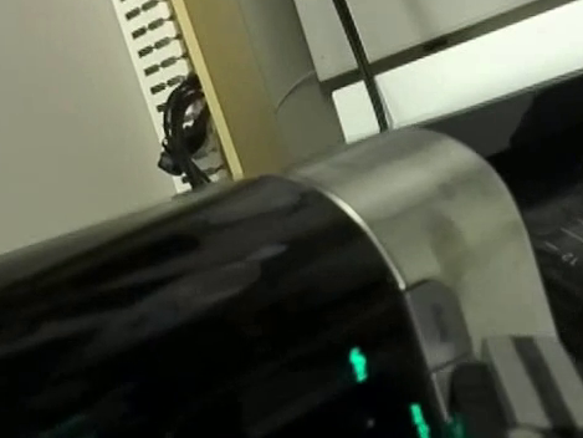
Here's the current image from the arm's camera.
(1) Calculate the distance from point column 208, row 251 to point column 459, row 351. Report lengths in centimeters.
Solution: 4.8cm
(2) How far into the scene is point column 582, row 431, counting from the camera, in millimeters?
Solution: 131mm
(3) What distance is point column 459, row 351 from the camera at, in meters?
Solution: 0.161m
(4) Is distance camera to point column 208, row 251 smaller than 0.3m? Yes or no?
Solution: Yes
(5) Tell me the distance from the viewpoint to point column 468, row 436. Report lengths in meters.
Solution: 0.138m
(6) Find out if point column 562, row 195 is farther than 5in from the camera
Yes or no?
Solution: Yes
